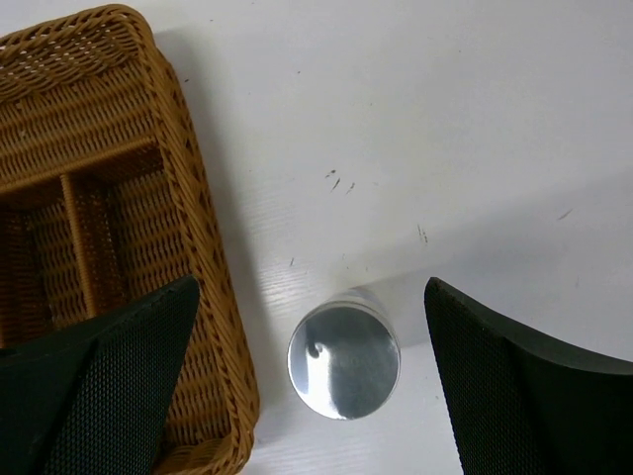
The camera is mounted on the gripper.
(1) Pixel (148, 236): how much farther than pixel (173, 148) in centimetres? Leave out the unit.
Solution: 5.5
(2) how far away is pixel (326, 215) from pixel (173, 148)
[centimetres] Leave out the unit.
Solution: 13.8
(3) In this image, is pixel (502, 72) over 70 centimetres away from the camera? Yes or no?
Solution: no
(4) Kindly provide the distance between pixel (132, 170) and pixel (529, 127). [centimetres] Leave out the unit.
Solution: 35.6
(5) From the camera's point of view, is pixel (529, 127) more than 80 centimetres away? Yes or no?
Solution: no
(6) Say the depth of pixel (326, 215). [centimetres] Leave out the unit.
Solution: 35.0
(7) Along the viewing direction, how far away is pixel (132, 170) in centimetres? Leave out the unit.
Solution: 35.0
